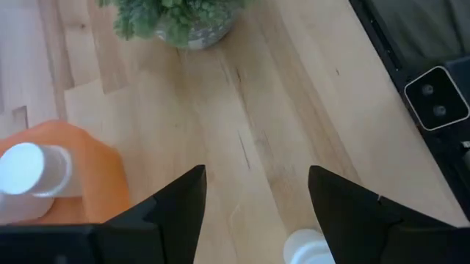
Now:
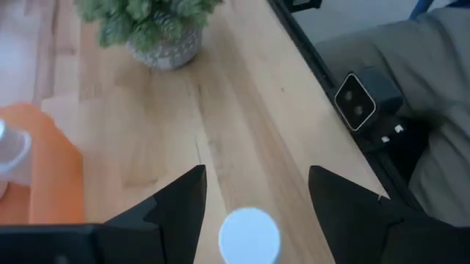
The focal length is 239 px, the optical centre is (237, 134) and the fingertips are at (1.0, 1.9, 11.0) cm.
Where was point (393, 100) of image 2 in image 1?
out of view
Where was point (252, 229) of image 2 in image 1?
out of view
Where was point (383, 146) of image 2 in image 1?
[459, 148]
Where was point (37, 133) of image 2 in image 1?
[73, 147]
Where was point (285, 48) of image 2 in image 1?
[338, 12]
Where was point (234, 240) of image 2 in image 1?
out of view
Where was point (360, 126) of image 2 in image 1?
[438, 128]
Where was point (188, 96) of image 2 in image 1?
[226, 82]
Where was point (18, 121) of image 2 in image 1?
[51, 138]
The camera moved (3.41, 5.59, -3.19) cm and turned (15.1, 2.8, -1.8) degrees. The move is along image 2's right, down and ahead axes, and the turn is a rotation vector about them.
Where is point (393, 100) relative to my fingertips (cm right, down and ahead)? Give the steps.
Match in image 1: out of view, so can't triangulate
Depth ≈ 19.7 cm
Right of the camera ≈ 13.1 cm
Down from the camera ≈ -2.8 cm
Offset = (right, down, depth) − fingertips = (13.1, -2.8, 19.7) − (1.0, 1.9, 11.0) = (12.1, -4.7, 8.7) cm
Between the fingers? no
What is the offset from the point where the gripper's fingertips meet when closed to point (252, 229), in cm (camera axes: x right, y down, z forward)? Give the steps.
Match in image 1: out of view, so can't triangulate
Depth ≈ 13.9 cm
Right of the camera = (x − centre x) × depth ÷ focal length = (252 − 237) × 13.9 ÷ 239 = 0.9 cm
Down from the camera = (y − centre y) × depth ÷ focal length = (229 − 134) × 13.9 ÷ 239 = 5.5 cm
Offset = (right, down, depth) − fingertips = (0.9, 5.5, 13.9) − (1.0, 1.9, 11.0) = (-0.1, 3.6, 2.9) cm
Between the fingers? no
